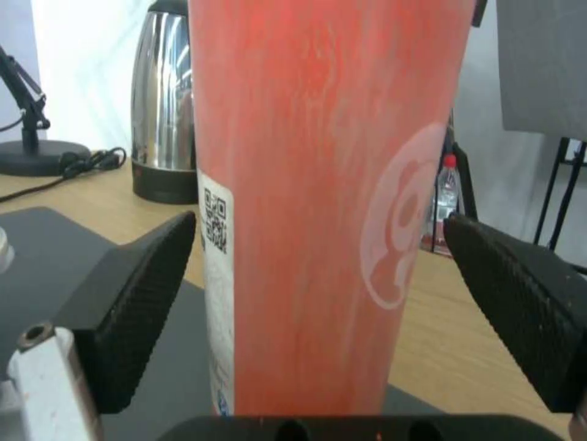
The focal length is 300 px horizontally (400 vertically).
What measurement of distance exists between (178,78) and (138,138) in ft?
0.34

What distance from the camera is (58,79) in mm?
811

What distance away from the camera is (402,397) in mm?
210

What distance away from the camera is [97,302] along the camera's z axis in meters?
0.08

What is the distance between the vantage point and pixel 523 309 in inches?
3.50

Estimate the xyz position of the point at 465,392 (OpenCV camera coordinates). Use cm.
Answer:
(12.9, 9.7, 22.2)

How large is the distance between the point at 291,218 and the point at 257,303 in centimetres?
2.0

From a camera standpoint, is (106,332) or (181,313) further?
(181,313)

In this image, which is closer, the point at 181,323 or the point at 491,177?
the point at 181,323

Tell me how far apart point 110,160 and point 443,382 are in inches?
25.25

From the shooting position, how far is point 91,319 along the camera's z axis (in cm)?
7.2

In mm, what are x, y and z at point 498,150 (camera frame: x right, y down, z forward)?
(1488, -377, 2149)

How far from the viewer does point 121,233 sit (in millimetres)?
374

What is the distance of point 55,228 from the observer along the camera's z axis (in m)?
0.36

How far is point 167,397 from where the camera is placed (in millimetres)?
185

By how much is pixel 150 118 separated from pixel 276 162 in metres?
0.46

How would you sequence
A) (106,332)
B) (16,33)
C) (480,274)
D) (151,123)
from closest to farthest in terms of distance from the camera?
(106,332), (480,274), (151,123), (16,33)
